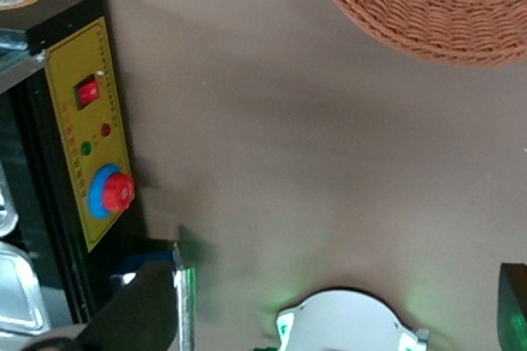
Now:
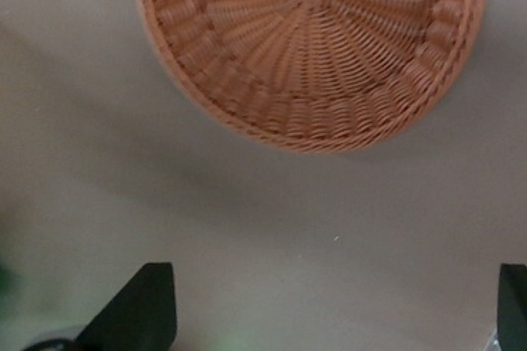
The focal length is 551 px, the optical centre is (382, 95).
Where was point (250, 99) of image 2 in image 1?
[426, 22]
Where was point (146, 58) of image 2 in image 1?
[304, 6]
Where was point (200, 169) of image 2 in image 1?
[375, 108]
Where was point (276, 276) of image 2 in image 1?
[467, 200]
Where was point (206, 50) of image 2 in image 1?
out of view
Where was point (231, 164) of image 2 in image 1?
[407, 97]
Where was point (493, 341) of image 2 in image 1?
out of view
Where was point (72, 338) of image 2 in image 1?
on the gripper
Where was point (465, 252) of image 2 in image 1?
out of view
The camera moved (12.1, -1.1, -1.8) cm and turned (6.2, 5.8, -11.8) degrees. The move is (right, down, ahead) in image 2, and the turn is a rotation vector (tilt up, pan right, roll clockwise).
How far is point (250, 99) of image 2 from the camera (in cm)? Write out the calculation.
Match in image 1: (426, 22)
Lens distortion: small
Without the rotation = (426, 22) rotated by (-6.2, -5.8, 11.8) degrees = (378, 87)
Disparity in x = 378 - 250 = 128 px
Pixels from centre = 378 - 382 = -4 px
Depth = (focal length × move right - pixels from centre × move ahead) / disparity = (551 × 12.1 - (-4) × (-1.8)) / 128 = (6667.1 - 7.2) / 128 = 6659.9 / 128 = 52.0 cm
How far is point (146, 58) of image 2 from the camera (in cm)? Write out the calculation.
Match in image 1: (304, 6)
Lens distortion: small
Without the rotation = (304, 6) rotated by (-6.2, -5.8, 11.8) degrees = (262, 45)
Disparity in x = 262 - 146 = 116 px
Pixels from centre = 262 - 382 = -120 px
Depth = (focal length × move right - pixels from centre × move ahead) / disparity = (551 × 12.1 - (-120) × (-1.8)) / 116 = (6667.1 - 216) / 116 = 6451.1 / 116 = 55.6 cm
